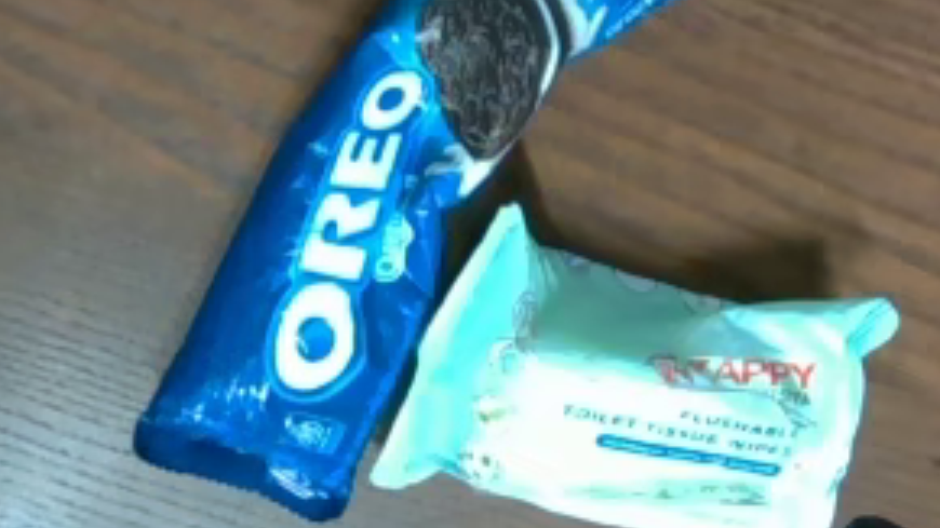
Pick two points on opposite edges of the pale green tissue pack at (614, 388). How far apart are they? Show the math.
True size ≈ 11.2 cm
Edges: (425, 340), (851, 450)
Apparent size = √((851 − 425)² + (450 − 340)²) = 440 px
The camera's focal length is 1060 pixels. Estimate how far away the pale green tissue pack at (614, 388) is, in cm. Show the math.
Depth = focal length × true size / apparent size = 1060 × 11.2 / 440 = 27.0 cm
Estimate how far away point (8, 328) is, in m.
0.30
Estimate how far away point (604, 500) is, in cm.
27.5
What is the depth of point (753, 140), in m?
0.30
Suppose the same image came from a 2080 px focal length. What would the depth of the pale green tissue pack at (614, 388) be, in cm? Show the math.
Depth = focal length × true size / apparent size = 2080 × 11.2 / 440 = 52.9 cm
